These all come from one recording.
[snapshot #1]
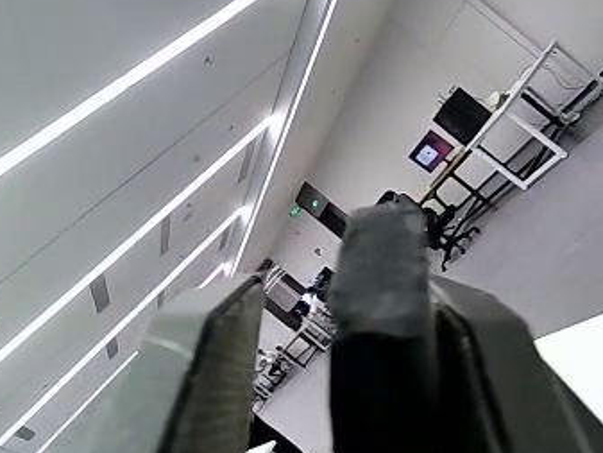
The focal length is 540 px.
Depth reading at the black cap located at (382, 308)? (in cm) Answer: 7.1 cm
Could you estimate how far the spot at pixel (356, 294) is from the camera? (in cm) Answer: 7.4 cm
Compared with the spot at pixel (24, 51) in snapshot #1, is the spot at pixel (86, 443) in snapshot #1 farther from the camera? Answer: Nope
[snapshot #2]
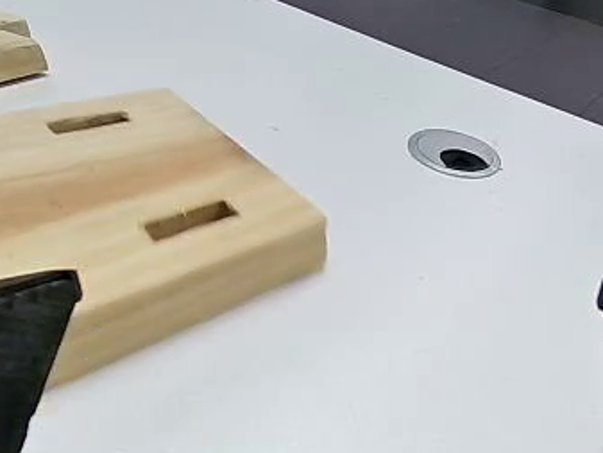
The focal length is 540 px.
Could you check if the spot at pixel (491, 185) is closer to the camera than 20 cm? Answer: Nope
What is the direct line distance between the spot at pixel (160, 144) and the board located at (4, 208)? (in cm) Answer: 7.4 cm
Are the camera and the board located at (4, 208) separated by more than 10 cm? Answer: Yep
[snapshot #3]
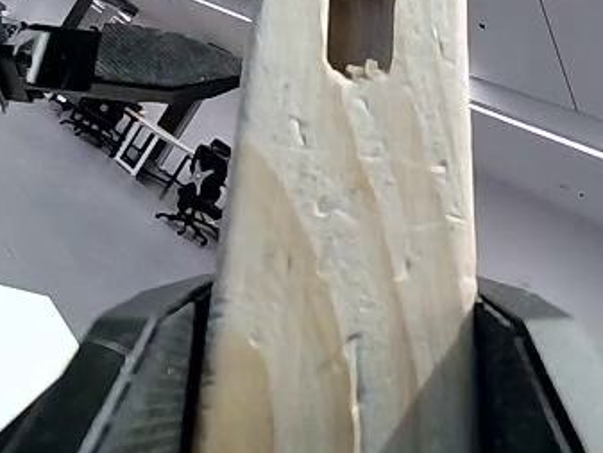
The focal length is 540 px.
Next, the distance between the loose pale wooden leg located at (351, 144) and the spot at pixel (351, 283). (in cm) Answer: 2.3 cm
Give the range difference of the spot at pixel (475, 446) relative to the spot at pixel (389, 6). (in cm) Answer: -2.3 cm
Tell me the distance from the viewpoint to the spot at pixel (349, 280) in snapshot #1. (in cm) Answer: 7.7 cm
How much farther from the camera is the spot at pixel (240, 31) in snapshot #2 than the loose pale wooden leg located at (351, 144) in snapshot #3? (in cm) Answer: 37.5 cm
